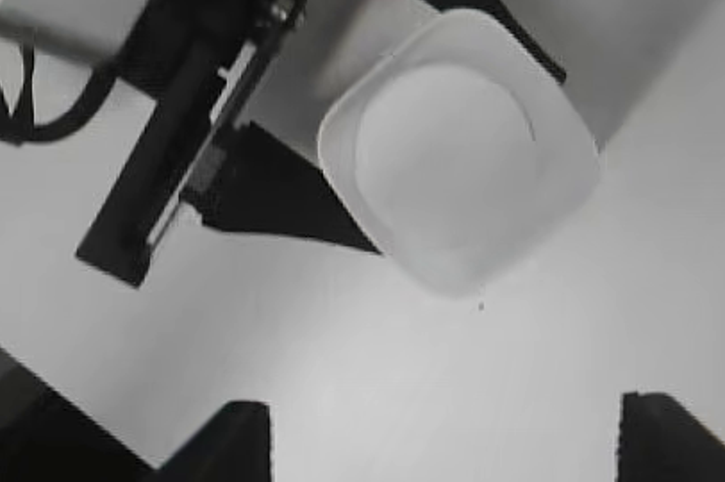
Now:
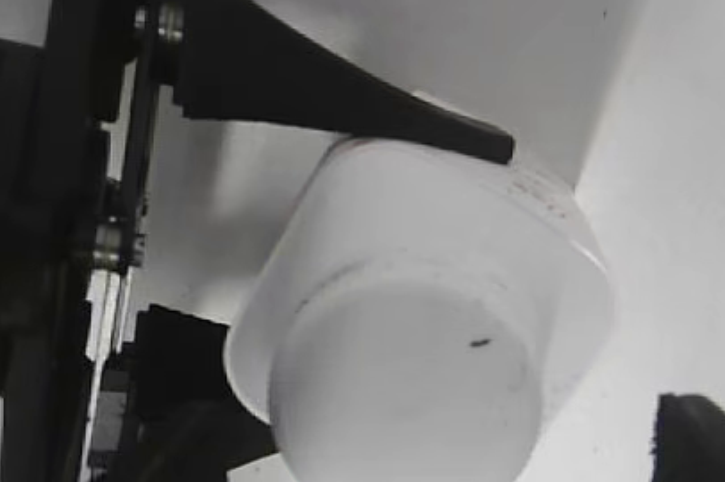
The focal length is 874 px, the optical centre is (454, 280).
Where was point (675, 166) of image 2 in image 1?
[681, 182]
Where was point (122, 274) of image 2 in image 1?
[282, 35]
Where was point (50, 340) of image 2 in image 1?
[216, 61]
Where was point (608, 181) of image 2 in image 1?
[626, 173]
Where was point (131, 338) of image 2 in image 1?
[240, 129]
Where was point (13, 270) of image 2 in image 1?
out of view
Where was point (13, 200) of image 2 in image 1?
out of view
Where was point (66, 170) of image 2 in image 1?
out of view
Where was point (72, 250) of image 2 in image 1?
out of view
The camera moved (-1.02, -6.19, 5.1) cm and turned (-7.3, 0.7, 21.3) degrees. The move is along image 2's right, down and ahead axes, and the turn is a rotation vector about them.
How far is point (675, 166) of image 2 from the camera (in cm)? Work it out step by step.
In image 1: (681, 182)
Lens distortion: small
With the camera's turn undone = (681, 182) rotated by (7.3, -0.7, -21.3) degrees = (603, -7)
Disparity in y = -7 - 166 = -173 px
Pixels from centre = -7 - 280 = -287 px
Depth = (focal length * move down - pixels from centre * move ahead) / disparity = (874 * (-6.19) - (-287) * 5.1) / (-173) = (-5410.06 - (-1463.7)) / (-173) = -3946.36 / (-173) = 22.8 cm
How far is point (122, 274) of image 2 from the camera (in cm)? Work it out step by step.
In image 1: (282, 35)
Lens distortion: small
With the camera's turn undone = (282, 35) rotated by (7.3, -0.7, -21.3) degrees = (162, -2)
Disparity in y = -2 - 274 = -276 px
Pixels from centre = -2 - 280 = -282 px
Depth = (focal length * move down - pixels from centre * move ahead) / disparity = (874 * (-6.19) - (-282) * 5.1) / (-276) = (-5410.06 - (-1438.2)) / (-276) = -3971.86 / (-276) = 14.4 cm
